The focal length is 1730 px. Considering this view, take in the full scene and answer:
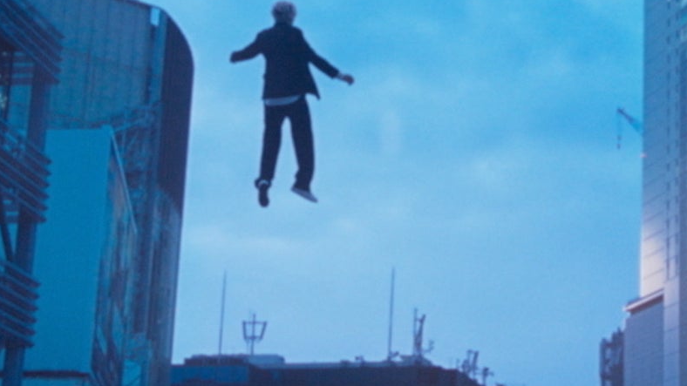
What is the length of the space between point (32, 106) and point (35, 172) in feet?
10.7

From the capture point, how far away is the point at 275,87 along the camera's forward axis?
18474 millimetres

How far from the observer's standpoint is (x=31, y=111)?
2403 inches

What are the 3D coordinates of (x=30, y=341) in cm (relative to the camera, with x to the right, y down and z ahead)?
(-1048, 495, 5849)

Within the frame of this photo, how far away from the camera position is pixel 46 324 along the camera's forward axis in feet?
250

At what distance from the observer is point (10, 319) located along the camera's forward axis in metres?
57.1

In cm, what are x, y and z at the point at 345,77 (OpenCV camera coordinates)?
(2, -126, 1884)

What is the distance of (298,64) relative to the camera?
60.8 feet

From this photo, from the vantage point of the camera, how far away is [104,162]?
257 ft

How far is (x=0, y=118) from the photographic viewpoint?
5790cm

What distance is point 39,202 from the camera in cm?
5944

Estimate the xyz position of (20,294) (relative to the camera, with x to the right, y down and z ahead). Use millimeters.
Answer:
(-10765, 3354, 58067)

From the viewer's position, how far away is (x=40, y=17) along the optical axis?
198 ft
